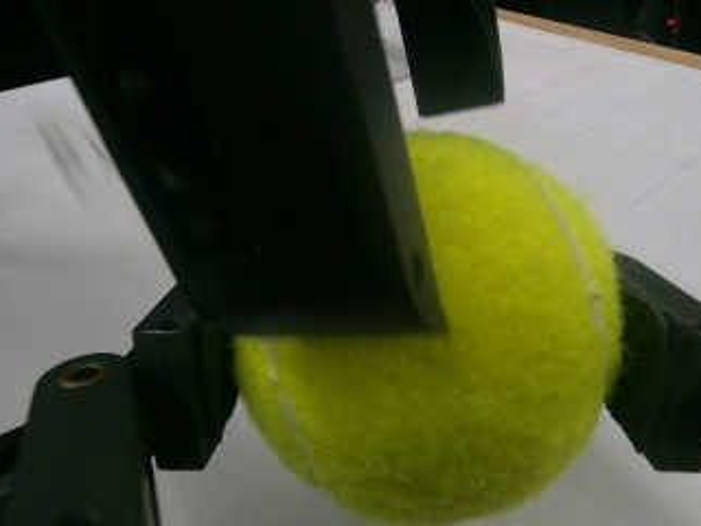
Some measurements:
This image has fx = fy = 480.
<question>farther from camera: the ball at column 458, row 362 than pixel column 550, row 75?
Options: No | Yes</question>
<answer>No</answer>
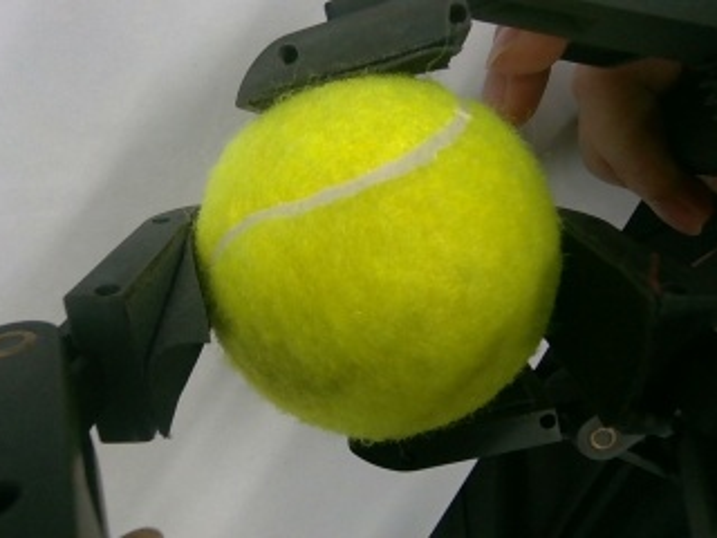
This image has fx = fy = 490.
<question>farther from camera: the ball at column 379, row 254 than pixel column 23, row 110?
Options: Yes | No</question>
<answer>No</answer>
